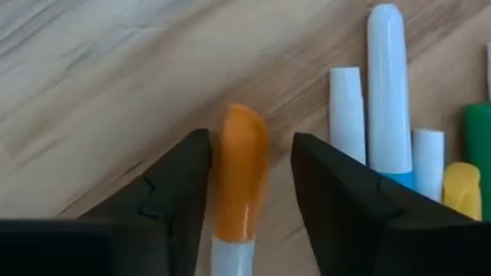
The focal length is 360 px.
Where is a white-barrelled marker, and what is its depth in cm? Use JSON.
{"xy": [390, 132], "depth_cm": 9.9}
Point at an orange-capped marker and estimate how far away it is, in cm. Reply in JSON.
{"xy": [242, 160], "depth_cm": 9.7}
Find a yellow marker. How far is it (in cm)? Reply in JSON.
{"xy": [462, 175], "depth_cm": 10.5}
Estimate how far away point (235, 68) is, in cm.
10.3
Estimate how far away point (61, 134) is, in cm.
9.9
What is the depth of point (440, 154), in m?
0.10
